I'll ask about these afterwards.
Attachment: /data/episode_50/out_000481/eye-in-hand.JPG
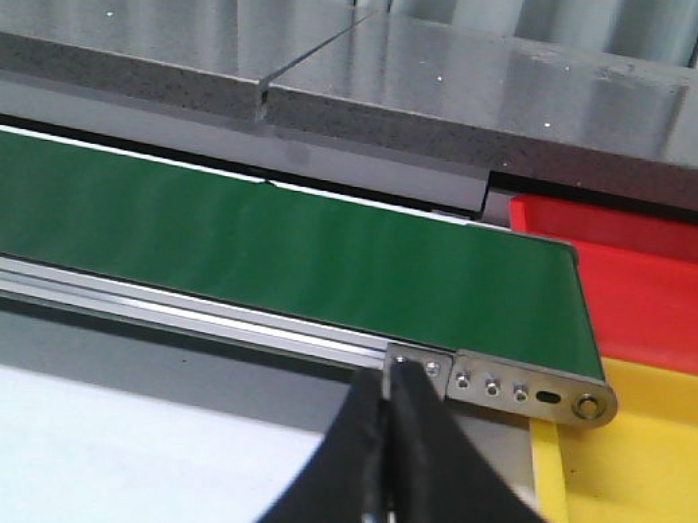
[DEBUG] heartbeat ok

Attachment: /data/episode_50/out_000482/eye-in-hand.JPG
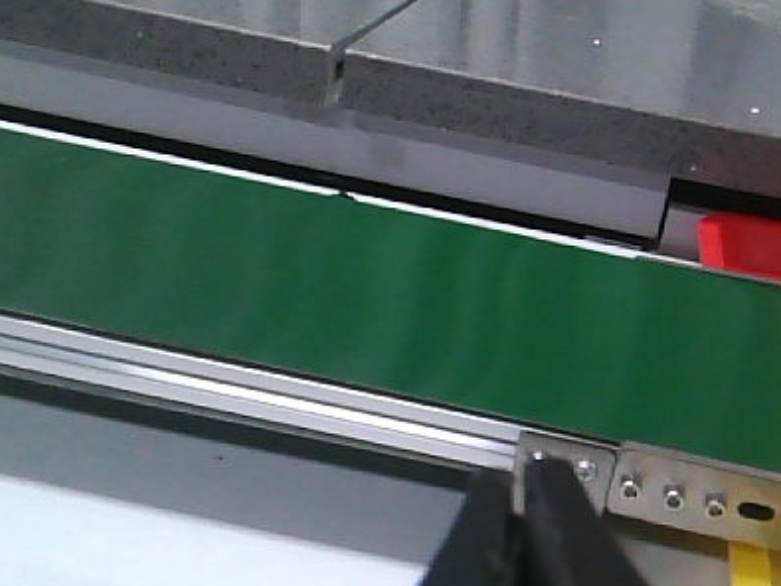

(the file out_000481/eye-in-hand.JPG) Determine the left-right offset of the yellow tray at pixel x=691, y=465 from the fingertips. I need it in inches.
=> right by 6.7
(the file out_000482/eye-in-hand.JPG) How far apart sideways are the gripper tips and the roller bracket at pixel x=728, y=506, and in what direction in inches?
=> right by 2.6
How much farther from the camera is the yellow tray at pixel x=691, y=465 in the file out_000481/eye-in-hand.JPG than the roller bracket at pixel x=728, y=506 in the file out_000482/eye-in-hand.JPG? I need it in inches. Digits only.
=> 2.1
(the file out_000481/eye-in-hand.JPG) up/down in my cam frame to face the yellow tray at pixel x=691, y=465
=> down
